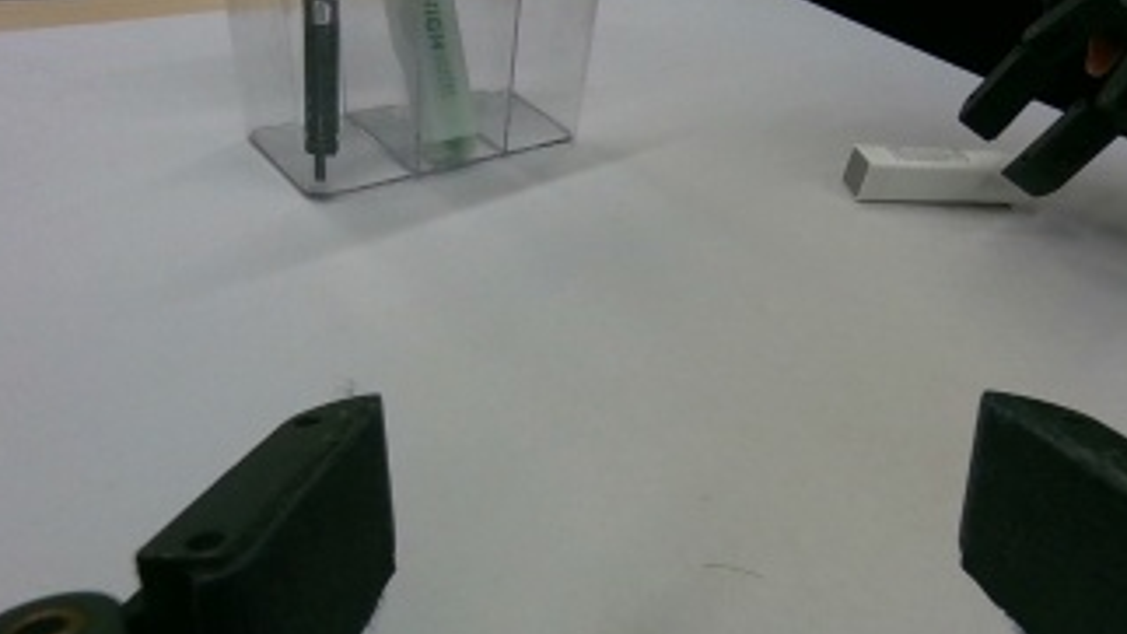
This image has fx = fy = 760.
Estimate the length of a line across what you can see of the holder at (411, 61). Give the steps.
Actual span ≈ 13.1 cm
Edge pixels: (239, 78), (582, 78)
Apparent span = 582 - 239 = 343 px
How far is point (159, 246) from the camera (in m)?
0.238
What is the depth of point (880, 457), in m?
0.226
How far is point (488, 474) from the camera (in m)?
0.194
